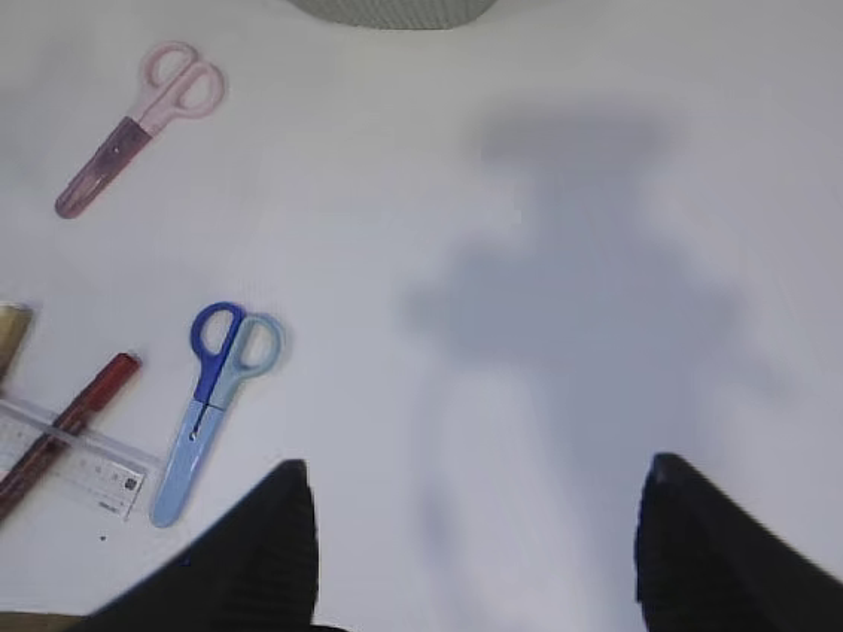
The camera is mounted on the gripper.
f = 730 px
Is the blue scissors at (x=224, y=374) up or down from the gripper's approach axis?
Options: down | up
down
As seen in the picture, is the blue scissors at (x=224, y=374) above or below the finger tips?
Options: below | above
above
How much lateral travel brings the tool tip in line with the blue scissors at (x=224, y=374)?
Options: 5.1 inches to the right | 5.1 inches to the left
5.1 inches to the left
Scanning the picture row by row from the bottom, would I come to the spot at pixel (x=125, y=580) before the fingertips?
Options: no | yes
yes
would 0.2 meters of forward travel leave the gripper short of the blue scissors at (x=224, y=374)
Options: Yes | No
Yes
